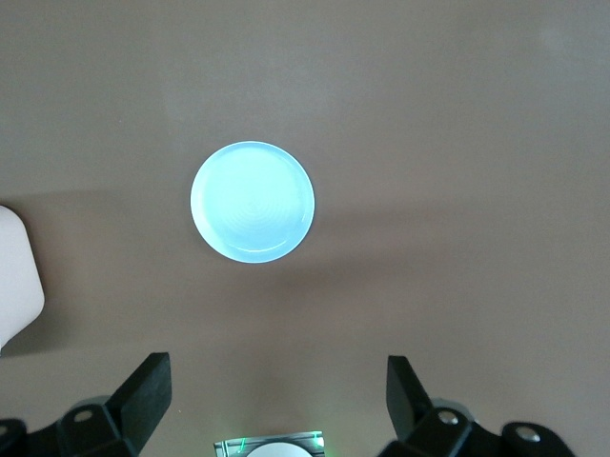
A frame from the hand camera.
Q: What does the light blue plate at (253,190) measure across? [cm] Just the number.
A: 18.5
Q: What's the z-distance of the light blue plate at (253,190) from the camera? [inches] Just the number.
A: 22.3
